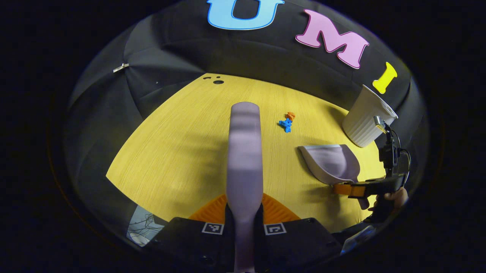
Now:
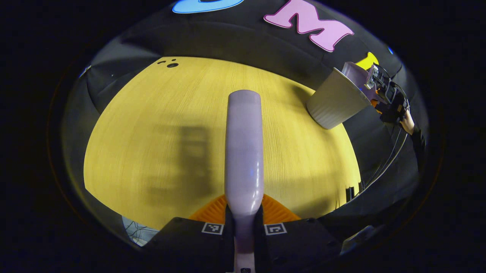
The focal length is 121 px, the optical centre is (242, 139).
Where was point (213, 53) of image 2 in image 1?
[254, 74]
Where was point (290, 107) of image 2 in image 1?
[327, 127]
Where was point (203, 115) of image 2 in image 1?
hidden
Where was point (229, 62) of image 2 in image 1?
[270, 83]
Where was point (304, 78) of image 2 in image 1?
[338, 99]
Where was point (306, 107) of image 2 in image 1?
[341, 127]
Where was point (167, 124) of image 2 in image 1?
[218, 134]
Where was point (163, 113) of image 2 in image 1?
[214, 124]
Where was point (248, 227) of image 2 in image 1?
on the gripper
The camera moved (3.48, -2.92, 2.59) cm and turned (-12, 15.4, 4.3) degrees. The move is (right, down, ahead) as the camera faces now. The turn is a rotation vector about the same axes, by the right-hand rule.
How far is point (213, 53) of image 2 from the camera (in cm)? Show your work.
In image 1: (254, 74)
Lens distortion: too large to triangulate
Depth ≈ 43.4 cm
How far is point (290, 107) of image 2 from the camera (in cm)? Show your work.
In image 1: (327, 127)
Lens distortion: too large to triangulate
Depth ≈ 44.3 cm
